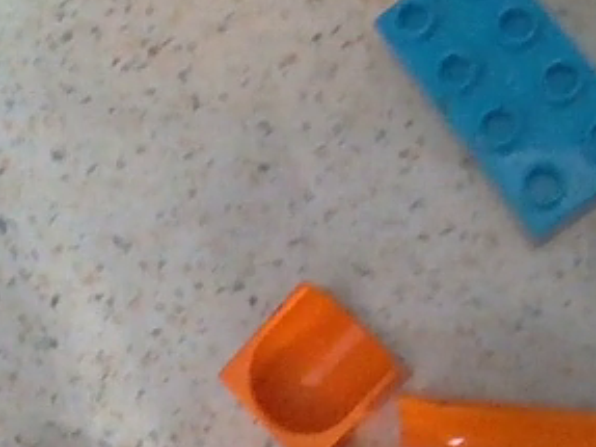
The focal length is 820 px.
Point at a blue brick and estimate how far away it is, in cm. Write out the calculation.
Location: (551, 134)
Opposite edges: (455, 134), (574, 44)
Span in pixels = √((574 - 455)² + (134 - 44)²) = 149 px
Actual span ≈ 3.2 cm
Depth = focal length · actual span / span in pixels = 820 · 3.2 / 149 = 17.6 cm
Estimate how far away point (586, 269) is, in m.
0.190
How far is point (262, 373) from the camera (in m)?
0.195
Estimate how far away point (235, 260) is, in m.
0.216
